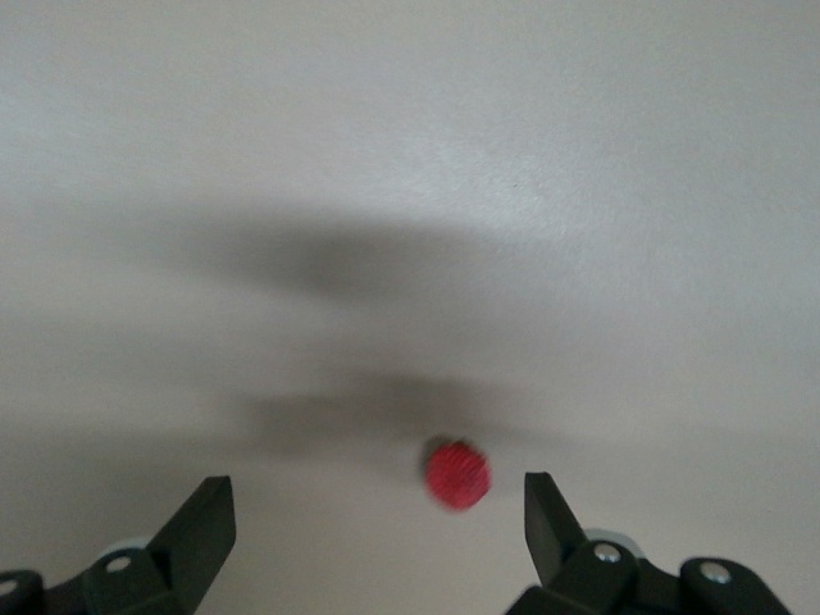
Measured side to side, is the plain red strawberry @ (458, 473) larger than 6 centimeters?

no

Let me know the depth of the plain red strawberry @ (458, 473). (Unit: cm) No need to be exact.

about 24 centimeters

